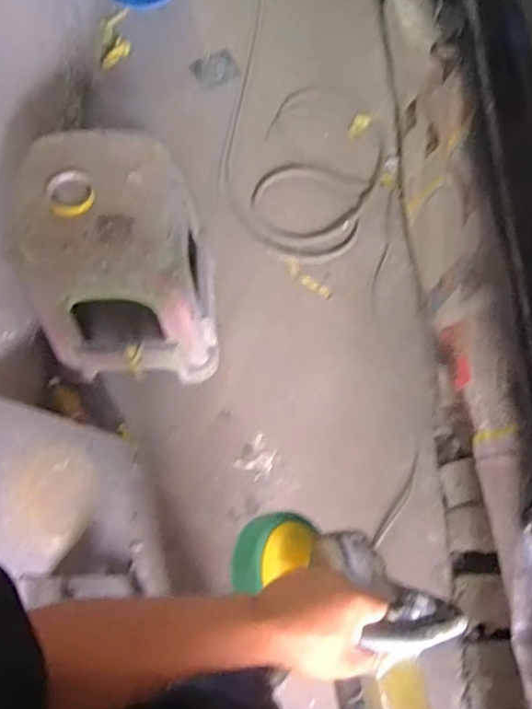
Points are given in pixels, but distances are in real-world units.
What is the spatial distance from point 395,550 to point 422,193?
37.38 inches

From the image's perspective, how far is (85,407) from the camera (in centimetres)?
149.8

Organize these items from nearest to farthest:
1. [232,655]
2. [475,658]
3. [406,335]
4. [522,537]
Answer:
[232,655] < [522,537] < [475,658] < [406,335]

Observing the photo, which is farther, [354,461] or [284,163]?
[284,163]

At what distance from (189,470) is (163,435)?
110mm

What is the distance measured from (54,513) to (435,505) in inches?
34.31

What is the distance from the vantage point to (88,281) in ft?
3.714

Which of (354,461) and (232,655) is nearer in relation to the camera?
(232,655)

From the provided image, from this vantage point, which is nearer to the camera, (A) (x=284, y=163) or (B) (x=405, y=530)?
(B) (x=405, y=530)

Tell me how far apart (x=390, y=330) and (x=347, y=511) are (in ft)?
1.662

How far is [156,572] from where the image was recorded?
1346mm

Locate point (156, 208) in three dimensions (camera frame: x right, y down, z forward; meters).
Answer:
(-0.200, -0.264, 1.101)

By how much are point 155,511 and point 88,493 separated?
19.7 cm

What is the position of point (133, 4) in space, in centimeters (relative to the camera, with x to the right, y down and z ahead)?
(-42.4, -111.8, 197.8)

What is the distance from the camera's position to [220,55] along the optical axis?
1.995m

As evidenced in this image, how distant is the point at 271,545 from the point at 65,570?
734 millimetres

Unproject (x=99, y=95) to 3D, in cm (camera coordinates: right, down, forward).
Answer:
(-50.4, -78.5, 186.5)

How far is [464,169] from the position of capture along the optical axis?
133.4 centimetres

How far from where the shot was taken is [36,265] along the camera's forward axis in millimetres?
1112

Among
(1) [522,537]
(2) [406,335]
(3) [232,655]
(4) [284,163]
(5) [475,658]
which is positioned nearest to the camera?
(3) [232,655]

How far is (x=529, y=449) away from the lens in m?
1.054

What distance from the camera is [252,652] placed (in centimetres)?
43.2

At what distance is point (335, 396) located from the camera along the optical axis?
4.997 ft
